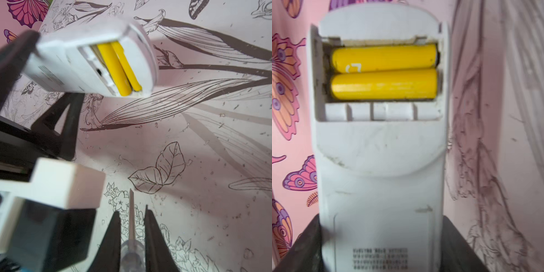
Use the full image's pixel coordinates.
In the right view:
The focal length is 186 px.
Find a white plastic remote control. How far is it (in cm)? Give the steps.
Position in the image: (378, 165)
Opposite edges: (312, 145), (447, 145)
Size in pixels = 447 - 312 = 135 px
True size: about 5.4 cm
Depth = focal length * true size / size in pixels = 186 * 5.4 / 135 = 7.4 cm
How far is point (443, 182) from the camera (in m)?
0.078
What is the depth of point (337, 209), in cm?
8.1
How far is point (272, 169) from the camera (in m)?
0.474
